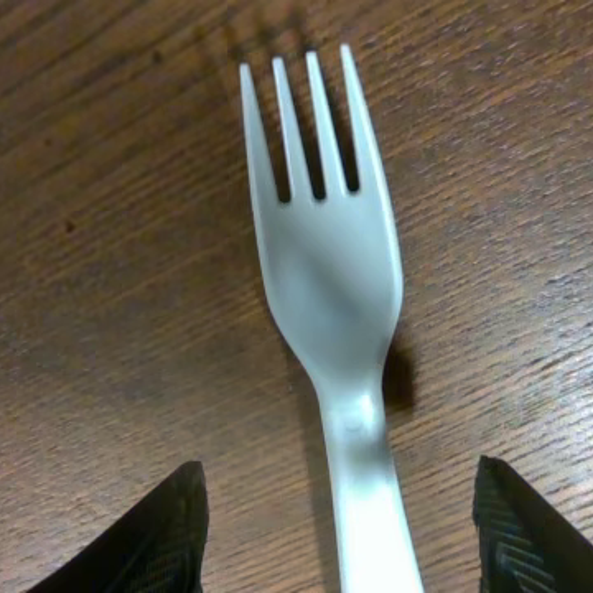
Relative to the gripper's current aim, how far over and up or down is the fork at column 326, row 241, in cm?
left: 0.0 / up: 3.9
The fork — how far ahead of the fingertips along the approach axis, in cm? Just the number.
2.3
